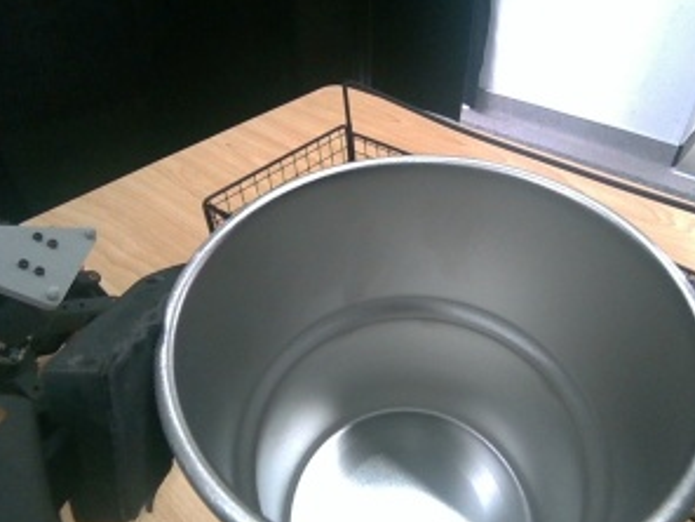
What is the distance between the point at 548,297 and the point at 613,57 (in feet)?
6.32

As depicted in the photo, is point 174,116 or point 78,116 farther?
point 174,116

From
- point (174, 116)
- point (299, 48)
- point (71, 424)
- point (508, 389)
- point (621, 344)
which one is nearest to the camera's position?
point (71, 424)

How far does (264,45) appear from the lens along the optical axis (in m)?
1.44

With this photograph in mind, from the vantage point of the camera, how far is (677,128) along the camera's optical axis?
165.1 cm

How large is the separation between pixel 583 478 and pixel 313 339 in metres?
0.06

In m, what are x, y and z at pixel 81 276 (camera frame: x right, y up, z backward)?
(-0.167, -0.010, -0.326)

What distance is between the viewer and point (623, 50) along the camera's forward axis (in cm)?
164.7

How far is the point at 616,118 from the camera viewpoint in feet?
5.79

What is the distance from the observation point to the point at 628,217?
17.56 inches

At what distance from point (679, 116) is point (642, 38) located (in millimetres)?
281

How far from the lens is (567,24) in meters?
1.73

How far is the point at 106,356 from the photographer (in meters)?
0.07

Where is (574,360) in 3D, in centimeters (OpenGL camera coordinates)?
(4.3, -1.9, -9.6)

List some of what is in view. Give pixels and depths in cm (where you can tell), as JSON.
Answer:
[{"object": "wire basket", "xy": [315, 156]}, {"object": "steel cup", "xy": [433, 356], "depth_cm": 12.3}]

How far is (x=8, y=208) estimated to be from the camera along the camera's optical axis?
113.4 centimetres

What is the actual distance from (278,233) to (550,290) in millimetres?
54

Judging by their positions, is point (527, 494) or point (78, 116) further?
point (78, 116)
